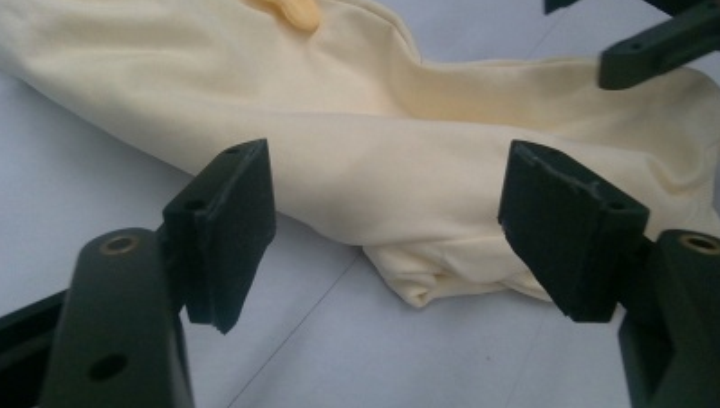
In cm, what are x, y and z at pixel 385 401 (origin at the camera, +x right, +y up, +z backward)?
(1.0, -8.1, -16.0)

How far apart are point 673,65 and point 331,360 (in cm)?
19.0

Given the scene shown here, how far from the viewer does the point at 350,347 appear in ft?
0.548

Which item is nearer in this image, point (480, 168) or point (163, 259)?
point (163, 259)

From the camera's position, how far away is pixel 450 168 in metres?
0.171

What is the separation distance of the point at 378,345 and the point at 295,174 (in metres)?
0.082

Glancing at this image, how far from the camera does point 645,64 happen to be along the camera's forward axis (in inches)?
6.49

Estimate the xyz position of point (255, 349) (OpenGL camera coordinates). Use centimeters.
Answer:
(-4.2, -5.9, -15.7)

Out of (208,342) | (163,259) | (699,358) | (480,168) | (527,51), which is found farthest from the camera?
(527,51)

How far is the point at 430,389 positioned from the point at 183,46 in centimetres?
18.9

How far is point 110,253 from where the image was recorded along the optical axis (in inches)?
2.88

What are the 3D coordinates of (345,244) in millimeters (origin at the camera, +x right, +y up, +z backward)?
(-7, -20, -191)

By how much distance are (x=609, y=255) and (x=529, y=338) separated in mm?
128

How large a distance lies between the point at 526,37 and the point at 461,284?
0.244m

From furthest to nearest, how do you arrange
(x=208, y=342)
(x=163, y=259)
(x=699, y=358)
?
(x=208, y=342) → (x=163, y=259) → (x=699, y=358)

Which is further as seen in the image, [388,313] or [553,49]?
[553,49]

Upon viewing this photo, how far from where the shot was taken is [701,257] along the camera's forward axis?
68 millimetres

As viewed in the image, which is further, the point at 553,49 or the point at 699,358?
the point at 553,49

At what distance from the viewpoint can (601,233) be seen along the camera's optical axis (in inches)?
3.04

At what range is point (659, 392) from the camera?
0.060 meters

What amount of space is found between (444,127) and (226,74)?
4.20 inches

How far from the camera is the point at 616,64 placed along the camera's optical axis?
0.550ft

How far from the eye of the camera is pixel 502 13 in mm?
335
